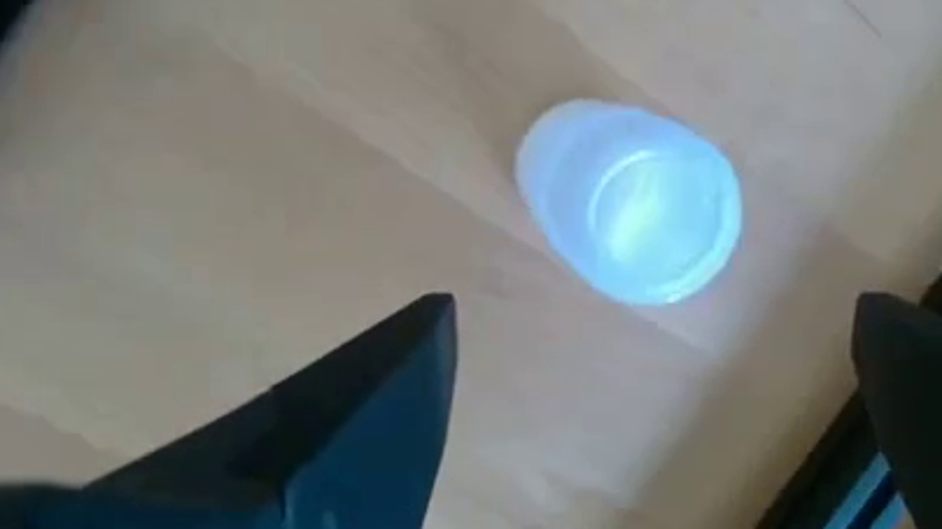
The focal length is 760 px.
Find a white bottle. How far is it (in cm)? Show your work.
Pixel: (626, 182)
Edges: (565, 259), (692, 132)
Size in the image = √((692 - 565)² + (259 - 132)²) = 180 px
Real size ≈ 3.2 cm
Distance = focal length × real size / size in the image = 760 × 3.2 / 180 = 13.5 cm
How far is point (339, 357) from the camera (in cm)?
8.6
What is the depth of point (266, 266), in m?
0.177
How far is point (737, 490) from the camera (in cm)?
21.6
